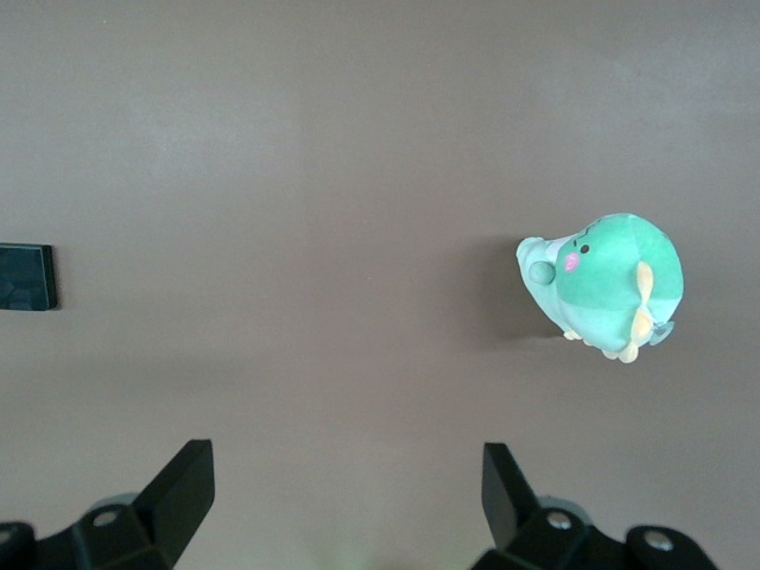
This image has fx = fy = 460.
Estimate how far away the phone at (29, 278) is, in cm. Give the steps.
Real size ≈ 8.4 cm
Edges: (29, 245), (29, 310)
Size in pixels = 310 - 245 = 65 px
Distance = focal length * real size / size in pixels = 460 * 8.4 / 65 = 59.4 cm
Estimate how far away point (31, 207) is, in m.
0.566
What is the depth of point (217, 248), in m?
0.569
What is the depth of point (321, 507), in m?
0.645
